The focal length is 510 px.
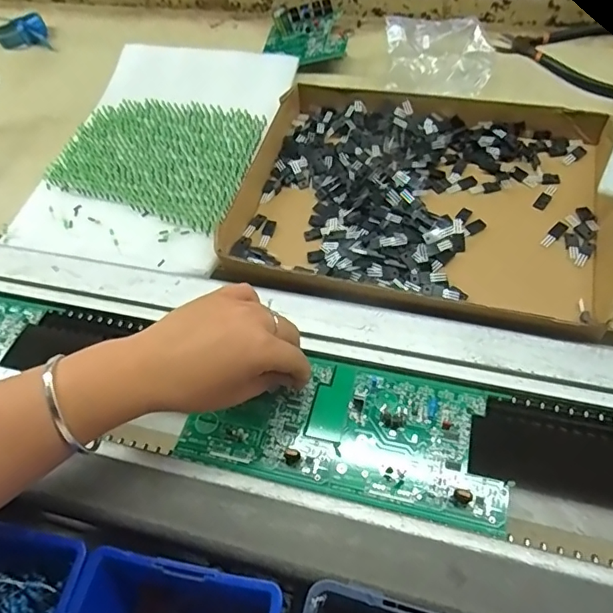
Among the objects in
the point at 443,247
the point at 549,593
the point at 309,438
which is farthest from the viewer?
the point at 443,247

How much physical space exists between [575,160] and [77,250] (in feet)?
1.520

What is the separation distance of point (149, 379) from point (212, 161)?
0.938 ft

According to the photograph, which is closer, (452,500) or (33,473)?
(33,473)

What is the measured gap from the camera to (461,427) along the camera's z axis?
34.3 centimetres

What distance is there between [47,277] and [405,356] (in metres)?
0.310

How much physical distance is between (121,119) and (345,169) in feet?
0.850

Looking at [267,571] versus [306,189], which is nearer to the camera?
[267,571]

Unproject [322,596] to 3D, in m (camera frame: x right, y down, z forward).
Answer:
(0.009, 0.158, 0.277)

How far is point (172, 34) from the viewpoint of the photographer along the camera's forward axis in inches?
26.44

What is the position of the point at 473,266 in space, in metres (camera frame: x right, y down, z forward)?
(0.138, -0.033, 0.420)

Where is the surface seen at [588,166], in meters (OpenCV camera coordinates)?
(0.256, -0.127, 0.457)

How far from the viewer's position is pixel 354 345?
0.378 meters

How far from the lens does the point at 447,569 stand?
284mm

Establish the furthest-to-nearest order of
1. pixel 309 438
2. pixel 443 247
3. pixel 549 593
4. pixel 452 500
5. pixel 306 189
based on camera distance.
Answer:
pixel 306 189, pixel 443 247, pixel 309 438, pixel 452 500, pixel 549 593

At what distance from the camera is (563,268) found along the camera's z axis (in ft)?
1.345

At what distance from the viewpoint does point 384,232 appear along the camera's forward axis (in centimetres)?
43.0

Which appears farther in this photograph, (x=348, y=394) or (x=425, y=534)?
(x=348, y=394)

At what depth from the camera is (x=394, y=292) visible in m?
0.388

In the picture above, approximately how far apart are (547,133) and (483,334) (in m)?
0.238

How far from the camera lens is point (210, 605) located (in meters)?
0.333

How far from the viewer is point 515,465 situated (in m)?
0.422

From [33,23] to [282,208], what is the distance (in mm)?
479
